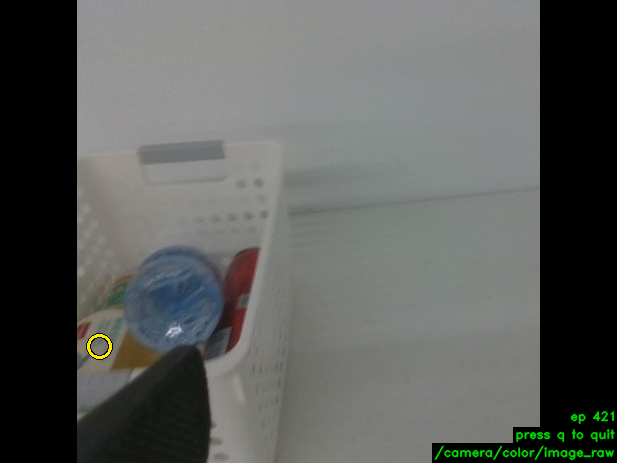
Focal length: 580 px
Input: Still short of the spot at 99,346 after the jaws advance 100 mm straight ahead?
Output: Yep.
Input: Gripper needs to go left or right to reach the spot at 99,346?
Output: Left.
